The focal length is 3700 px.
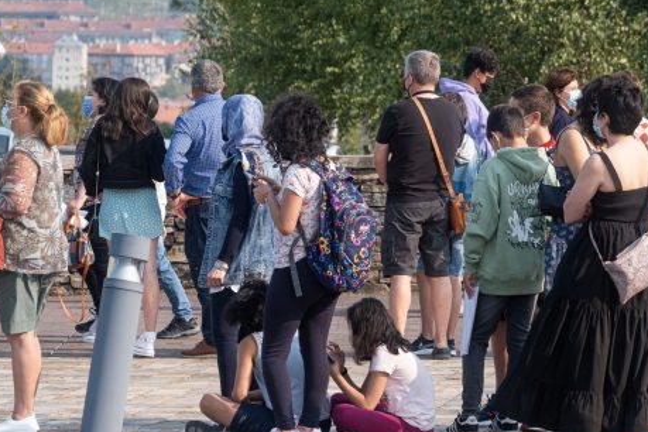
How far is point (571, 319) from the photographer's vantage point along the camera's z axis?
54.8 feet

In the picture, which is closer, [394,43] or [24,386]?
[24,386]

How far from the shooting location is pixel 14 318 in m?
17.9

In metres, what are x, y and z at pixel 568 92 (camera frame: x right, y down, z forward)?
(1.58, -0.80, 23.96)

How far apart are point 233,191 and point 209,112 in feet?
17.2

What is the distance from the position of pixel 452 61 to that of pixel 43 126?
46.5 metres

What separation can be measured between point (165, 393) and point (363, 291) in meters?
11.5

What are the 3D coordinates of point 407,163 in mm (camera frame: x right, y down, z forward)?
(510, -324, 22681)

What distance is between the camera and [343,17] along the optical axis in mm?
79144

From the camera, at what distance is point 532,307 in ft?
61.5

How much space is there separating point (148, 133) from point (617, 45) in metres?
34.1

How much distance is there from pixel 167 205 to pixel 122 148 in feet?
30.9

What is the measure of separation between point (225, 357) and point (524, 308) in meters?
1.59

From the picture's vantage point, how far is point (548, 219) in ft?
63.9

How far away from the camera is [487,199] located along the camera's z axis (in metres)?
18.6

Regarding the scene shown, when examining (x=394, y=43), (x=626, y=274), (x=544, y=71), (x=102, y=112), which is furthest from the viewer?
(x=394, y=43)

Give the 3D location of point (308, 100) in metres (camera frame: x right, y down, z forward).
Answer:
(-0.07, -0.54, 17.25)

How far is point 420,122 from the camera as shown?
2260 cm

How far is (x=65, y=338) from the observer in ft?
88.5

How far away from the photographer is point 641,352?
657 inches

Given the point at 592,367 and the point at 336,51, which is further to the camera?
the point at 336,51

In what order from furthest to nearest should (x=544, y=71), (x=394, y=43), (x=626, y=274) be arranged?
1. (x=394, y=43)
2. (x=544, y=71)
3. (x=626, y=274)

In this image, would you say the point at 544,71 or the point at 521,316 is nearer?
the point at 521,316
